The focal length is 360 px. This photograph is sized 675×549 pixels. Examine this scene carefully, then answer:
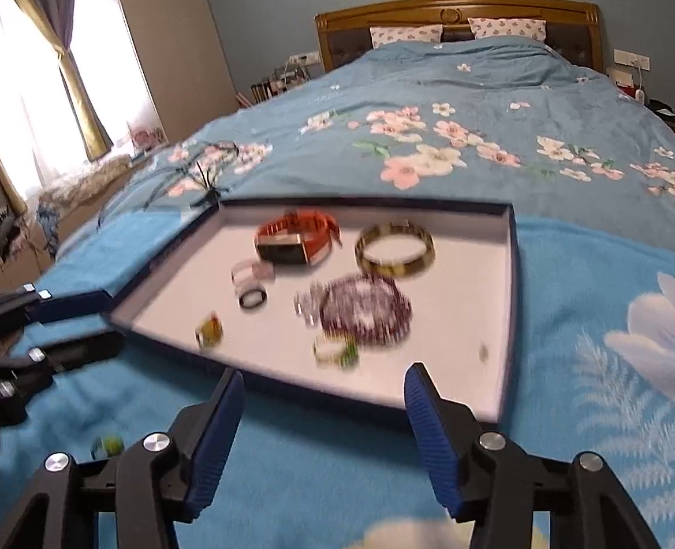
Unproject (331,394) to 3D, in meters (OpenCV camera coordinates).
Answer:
(-0.002, 0.055, 0.157)

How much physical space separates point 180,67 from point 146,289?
2.600 meters

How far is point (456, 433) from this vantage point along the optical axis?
7.8 centimetres

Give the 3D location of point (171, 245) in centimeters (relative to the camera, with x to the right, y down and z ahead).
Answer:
(-16.1, -2.9, 31.9)

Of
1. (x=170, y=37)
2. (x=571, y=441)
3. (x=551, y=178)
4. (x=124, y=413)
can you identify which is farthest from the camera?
(x=170, y=37)

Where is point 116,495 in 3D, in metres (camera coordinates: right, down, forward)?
(-0.044, 0.044, 0.050)

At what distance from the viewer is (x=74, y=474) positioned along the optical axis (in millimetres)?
54

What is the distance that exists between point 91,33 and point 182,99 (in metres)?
0.951

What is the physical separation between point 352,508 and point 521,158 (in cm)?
64.0

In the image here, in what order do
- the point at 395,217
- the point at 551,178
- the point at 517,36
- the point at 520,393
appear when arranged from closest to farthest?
the point at 520,393 → the point at 395,217 → the point at 551,178 → the point at 517,36

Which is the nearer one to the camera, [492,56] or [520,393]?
[520,393]

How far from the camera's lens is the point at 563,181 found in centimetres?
46.6

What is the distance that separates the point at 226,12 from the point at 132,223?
271.0cm

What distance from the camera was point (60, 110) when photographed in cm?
170.7

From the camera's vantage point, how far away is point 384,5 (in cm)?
171.5

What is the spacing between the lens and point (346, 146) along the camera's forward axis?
0.599 metres

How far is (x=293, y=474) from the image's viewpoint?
0.155 metres

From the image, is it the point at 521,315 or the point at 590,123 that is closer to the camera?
the point at 521,315

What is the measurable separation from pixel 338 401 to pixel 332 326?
0.070 m

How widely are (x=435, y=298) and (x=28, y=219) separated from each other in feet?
7.543

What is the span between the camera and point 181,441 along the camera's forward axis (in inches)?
2.97

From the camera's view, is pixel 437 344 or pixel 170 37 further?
pixel 170 37

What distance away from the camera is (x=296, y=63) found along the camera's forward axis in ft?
7.466
